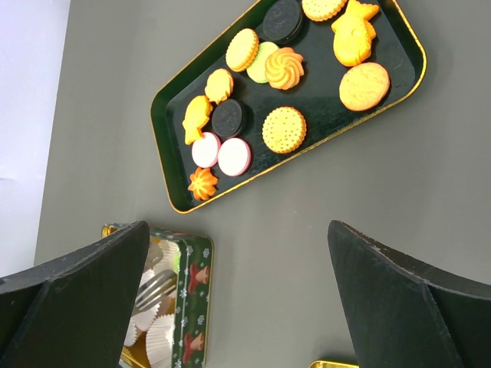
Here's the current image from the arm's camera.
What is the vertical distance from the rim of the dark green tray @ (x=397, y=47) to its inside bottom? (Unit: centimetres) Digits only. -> 2
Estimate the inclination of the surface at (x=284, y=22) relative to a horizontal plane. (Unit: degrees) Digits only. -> 1
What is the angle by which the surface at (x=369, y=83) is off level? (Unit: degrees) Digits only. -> 6
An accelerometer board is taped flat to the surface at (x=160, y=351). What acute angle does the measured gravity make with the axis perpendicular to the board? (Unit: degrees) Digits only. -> 4
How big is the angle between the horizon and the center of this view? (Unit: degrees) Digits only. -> 54
